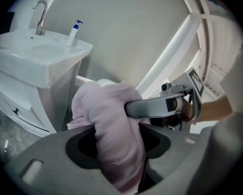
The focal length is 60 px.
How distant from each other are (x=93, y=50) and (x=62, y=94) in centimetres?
49.0

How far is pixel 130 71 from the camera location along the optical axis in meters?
0.76

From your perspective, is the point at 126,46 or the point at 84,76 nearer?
the point at 126,46

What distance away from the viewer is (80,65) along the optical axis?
1.714 ft

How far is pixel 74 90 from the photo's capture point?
542mm

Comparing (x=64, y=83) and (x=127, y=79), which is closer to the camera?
(x=64, y=83)

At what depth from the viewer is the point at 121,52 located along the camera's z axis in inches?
22.35

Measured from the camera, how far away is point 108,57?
570 mm

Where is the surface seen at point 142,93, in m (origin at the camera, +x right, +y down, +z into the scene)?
(0.314, -0.066, 0.903)

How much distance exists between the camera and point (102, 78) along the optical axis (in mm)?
713

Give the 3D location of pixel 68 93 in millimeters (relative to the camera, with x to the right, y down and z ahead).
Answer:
(-519, -31, 483)

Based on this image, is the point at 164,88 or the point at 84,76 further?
the point at 84,76

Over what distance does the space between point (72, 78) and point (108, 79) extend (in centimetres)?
42.1

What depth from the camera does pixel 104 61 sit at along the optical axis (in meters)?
0.59

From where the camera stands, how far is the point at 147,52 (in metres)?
0.63

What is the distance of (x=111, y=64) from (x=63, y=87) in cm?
52.6

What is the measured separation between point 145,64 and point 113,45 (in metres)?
0.48
